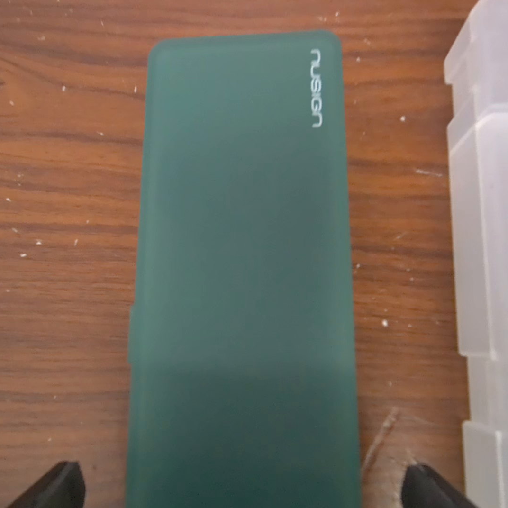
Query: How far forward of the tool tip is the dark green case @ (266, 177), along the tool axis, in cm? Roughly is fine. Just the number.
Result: 5
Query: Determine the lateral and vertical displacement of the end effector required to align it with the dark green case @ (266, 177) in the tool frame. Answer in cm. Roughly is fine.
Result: 1 to the right and 7 up
